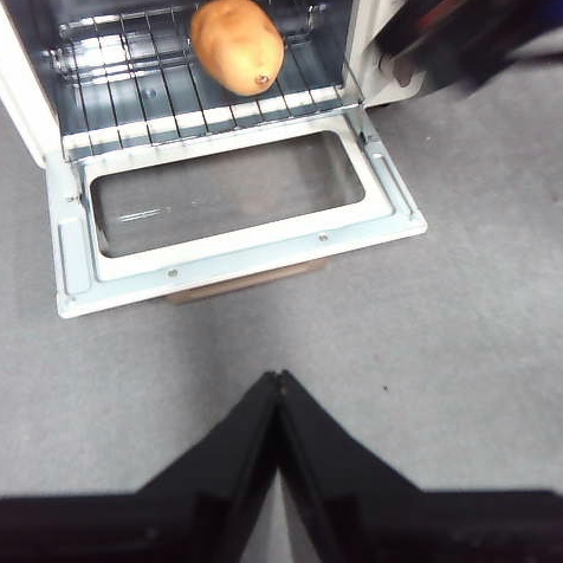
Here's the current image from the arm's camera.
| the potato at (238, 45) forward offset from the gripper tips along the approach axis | 0.34 m |
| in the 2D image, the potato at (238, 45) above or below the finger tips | above |
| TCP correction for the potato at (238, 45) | 0.03 m to the left / 0.09 m up |
